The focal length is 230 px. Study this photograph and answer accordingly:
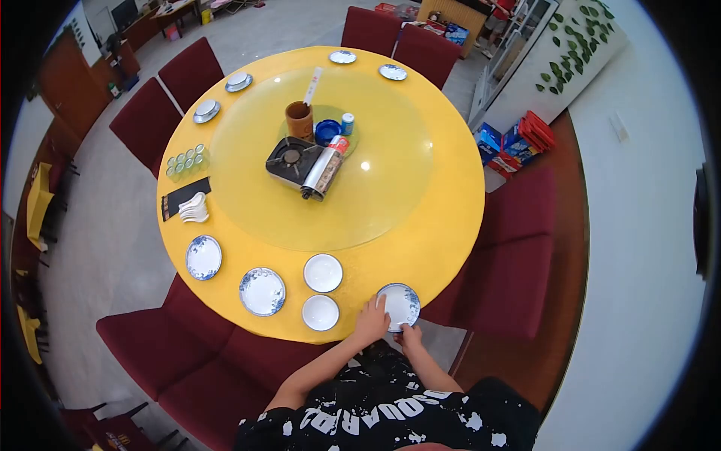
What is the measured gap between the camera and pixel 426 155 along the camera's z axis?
0.83 metres

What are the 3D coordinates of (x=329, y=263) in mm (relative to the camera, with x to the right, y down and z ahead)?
(-82, 117, 657)

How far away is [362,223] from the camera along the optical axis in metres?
0.80

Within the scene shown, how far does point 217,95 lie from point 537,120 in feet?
7.12

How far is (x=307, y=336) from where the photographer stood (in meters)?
0.68

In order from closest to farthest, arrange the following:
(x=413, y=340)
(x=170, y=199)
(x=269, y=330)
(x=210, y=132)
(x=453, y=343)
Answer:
(x=413, y=340)
(x=269, y=330)
(x=170, y=199)
(x=210, y=132)
(x=453, y=343)

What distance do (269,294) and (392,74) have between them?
1229mm

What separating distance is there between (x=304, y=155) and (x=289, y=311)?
523 mm

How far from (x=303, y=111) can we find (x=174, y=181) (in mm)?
644

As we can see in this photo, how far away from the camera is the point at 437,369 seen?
1.554ft

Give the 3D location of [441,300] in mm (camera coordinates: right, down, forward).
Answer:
(389, 365, 998)

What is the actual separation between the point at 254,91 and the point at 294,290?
100.0 cm

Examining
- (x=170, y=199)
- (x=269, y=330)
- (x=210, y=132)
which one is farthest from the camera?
(x=210, y=132)

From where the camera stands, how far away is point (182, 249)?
0.68m

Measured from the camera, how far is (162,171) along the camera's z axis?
0.76 m

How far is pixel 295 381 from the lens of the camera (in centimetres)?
39.8

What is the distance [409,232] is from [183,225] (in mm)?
866

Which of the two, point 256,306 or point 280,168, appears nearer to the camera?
point 256,306

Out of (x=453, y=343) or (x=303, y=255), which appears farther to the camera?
(x=453, y=343)

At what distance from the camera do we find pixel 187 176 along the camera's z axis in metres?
0.79

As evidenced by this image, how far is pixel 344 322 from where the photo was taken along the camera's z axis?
705mm

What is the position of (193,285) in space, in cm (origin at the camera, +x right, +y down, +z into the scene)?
(-58.7, 22.2, 65.1)

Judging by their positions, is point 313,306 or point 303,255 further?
point 303,255
